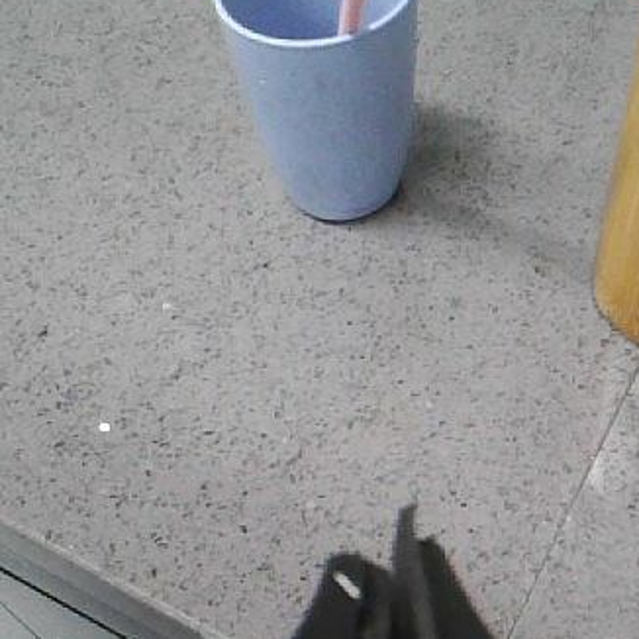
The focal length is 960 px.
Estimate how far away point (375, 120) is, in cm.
38.7
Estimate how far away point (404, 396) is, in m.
0.38
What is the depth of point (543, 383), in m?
0.38
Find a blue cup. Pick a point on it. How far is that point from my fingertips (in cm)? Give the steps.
Where the fingertips would meet: pixel (394, 624), depth ~ 11.7 cm
Blue cup: pixel (330, 97), depth ~ 36.6 cm
Ahead = object depth - fingertip depth = 36.6 - 11.7 = 24.9 cm
Right of the fingertips ~ -1.8 cm
Down from the fingertips ~ -13.1 cm
Distance = sqrt(ahead**2 + right**2 + down**2) = sqrt(24.9**2 + (-1.8)**2 + (-13.1)**2) = 28.2 cm
